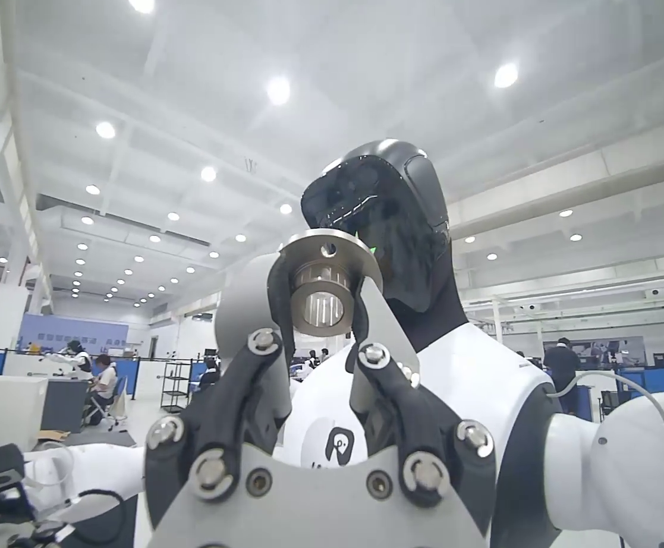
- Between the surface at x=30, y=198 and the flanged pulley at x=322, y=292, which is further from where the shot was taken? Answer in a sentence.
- Of the flanged pulley at x=322, y=292 and the surface at x=30, y=198, the one farther from the camera is the surface at x=30, y=198.
